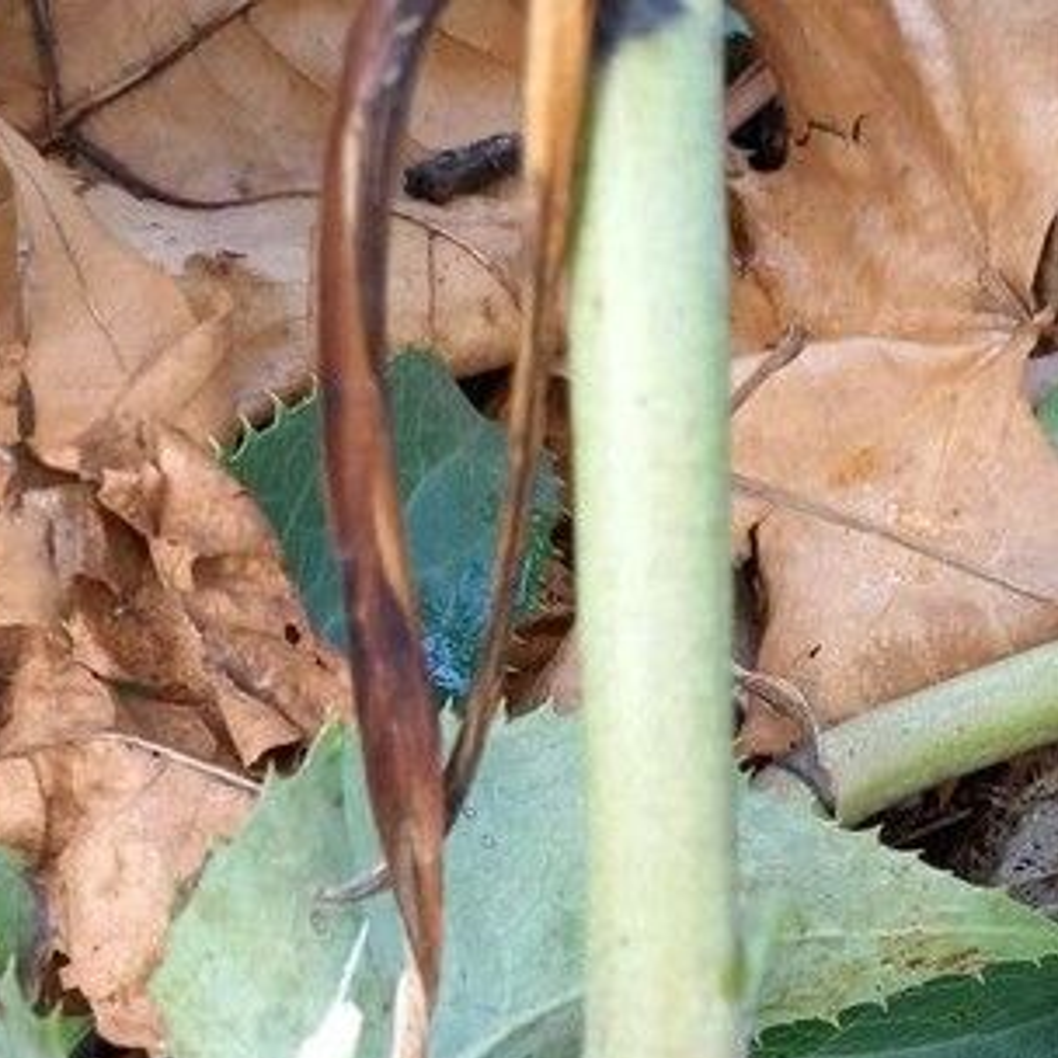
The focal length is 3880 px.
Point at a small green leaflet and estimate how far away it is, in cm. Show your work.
Location: (527, 934)
Opposite edges: (165, 955), (1056, 927)
Size in the image = sqrt((1056 - 165)**2 + (955 - 927)**2) = 891 px
Real size ~ 8.3 cm
Distance = focal length * real size / size in the image = 3880 * 8.3 / 891 = 36.1 cm
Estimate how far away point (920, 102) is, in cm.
44.8
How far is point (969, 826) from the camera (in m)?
0.451
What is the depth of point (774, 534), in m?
0.444
